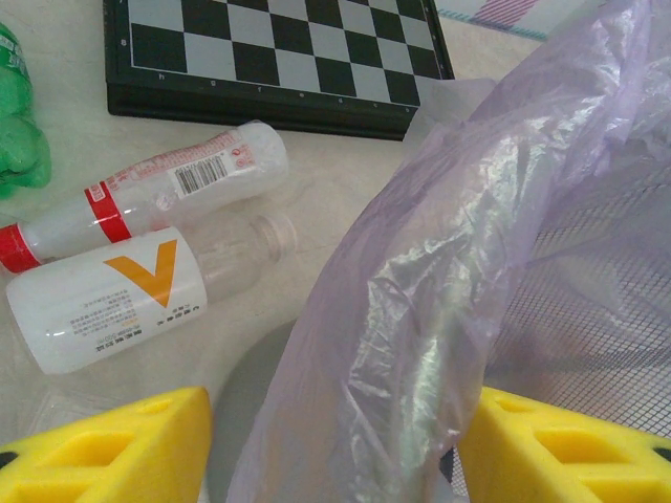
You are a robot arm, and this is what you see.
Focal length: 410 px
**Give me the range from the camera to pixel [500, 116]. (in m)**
That's 0.097 metres.

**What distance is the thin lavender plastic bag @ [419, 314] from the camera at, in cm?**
7.5 centimetres or so.

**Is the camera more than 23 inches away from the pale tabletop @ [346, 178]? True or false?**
False.

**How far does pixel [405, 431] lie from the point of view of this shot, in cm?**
Maybe 7.0 centimetres.

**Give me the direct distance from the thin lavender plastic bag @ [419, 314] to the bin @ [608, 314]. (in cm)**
Close to 21.8 centimetres.

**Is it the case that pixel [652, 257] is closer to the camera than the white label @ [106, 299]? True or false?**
True.

